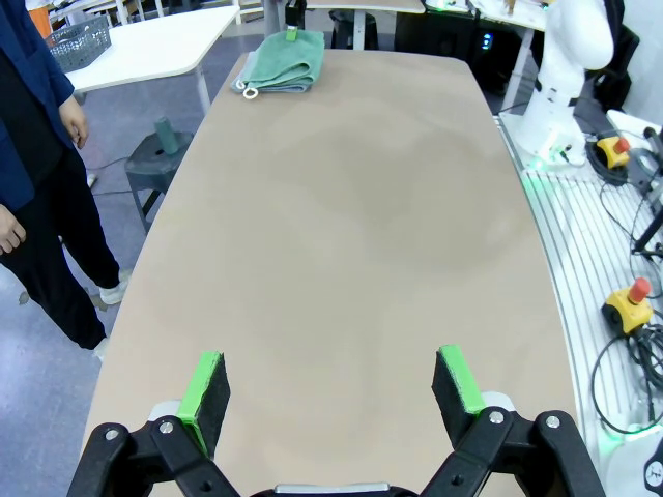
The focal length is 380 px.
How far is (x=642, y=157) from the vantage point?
796 mm

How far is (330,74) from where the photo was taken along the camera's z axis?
0.800 meters

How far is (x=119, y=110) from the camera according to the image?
2.386m

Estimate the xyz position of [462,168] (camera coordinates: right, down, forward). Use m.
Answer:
(0.226, -0.149, 0.606)

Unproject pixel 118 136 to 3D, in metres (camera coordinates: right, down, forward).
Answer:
(-1.435, -0.809, 2.182)

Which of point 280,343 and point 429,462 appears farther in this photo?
point 280,343

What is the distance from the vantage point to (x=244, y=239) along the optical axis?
1.716 feet

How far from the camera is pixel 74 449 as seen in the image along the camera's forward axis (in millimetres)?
1083

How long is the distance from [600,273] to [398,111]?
1.773ft

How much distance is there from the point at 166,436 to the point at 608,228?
947 mm

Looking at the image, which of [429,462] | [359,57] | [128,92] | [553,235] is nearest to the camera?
[429,462]

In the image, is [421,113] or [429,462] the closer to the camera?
[429,462]

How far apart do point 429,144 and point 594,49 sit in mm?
428

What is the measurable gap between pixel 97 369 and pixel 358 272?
4.430 feet

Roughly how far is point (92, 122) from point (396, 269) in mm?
2807

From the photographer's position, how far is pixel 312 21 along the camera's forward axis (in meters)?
2.873

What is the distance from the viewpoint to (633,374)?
0.510 meters

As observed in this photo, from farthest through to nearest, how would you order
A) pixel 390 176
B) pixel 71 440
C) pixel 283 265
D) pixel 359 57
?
pixel 71 440 → pixel 359 57 → pixel 390 176 → pixel 283 265

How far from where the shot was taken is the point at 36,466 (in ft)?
3.327

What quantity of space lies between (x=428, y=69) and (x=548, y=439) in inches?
36.04

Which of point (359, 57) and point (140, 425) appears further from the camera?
point (359, 57)

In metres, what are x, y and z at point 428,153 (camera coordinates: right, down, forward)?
(0.171, -0.178, 0.628)

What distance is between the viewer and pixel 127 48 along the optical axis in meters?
1.031
